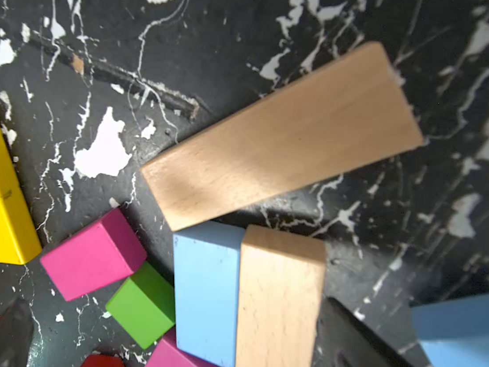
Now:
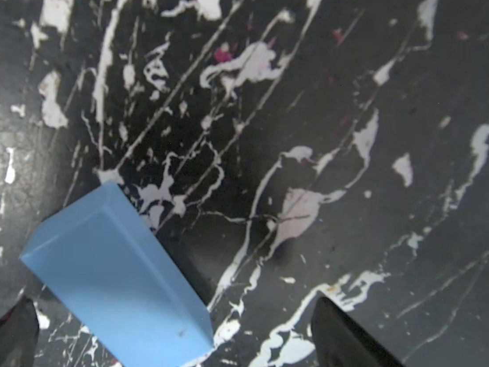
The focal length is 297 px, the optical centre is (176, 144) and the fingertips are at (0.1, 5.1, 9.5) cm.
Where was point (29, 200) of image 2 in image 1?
[406, 287]
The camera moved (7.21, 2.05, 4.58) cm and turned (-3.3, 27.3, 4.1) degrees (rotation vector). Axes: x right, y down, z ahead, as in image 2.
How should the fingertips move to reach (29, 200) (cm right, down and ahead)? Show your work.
Same point in image 1: (406, 287)
Lens distortion: small
Corrected for the turn = (406, 287) rotated by (3.3, -27.3, -4.1) degrees = (235, 232)
Shift in x = 235 - 29 = 206 px
Pixels from centre = 235 - 176 = 59 px
Depth = (focal length · move right - pixels from centre · move ahead) / shift = (297 · 7.21 - 59 · 4.58) / 206 = (2141.37 - 270.22) / 206 = 1871.15 / 206 = 9.1 cm
Right of the camera = (x - centre x) · depth / focal length = (29 - 176) · 9.1 / 297 = -4.5 cm
Down from the camera = (y - centre y) · depth / focal length = (200 - 144) · 9.1 / 297 = 1.7 cm
Offset = (right, down, depth) - fingertips = (-4.5, 1.7, 9.1) - (0.1, 5.1, 9.5) = (-4.6, -3.4, -0.4) cm
Between the fingers? no
